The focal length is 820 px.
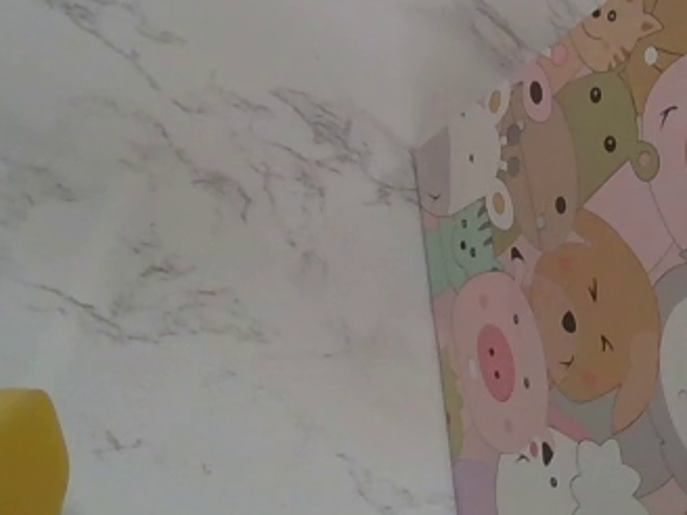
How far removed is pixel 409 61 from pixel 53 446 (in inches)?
12.31

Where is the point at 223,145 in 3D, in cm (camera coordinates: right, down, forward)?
(-4.8, -4.6, 33.3)

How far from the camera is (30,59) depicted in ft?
1.02

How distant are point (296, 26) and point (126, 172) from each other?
0.10 metres

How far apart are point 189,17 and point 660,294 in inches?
8.68

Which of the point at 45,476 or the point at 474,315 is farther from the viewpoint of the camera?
the point at 474,315

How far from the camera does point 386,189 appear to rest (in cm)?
35.9

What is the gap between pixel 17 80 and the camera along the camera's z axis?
12.05 inches

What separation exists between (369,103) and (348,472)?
0.522 ft

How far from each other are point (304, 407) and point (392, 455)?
1.61 inches

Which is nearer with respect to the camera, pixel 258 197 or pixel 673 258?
pixel 673 258

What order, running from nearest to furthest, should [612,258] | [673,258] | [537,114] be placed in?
[673,258], [612,258], [537,114]

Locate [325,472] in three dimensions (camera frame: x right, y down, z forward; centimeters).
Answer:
(-0.6, 7.9, 31.4)

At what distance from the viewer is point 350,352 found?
1.089 feet

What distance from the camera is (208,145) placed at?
33.0cm

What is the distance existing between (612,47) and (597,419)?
0.12 metres

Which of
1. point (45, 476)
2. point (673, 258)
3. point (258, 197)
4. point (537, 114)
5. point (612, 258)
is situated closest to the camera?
point (45, 476)

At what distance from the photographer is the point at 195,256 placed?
31.6 centimetres

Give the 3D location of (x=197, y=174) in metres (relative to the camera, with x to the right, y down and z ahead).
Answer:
(-0.056, -0.033, 0.325)

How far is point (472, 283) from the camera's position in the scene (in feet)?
1.07

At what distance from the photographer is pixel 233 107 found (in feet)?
1.11

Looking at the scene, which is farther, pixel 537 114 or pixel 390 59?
pixel 390 59

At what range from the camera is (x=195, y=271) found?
1.032 ft
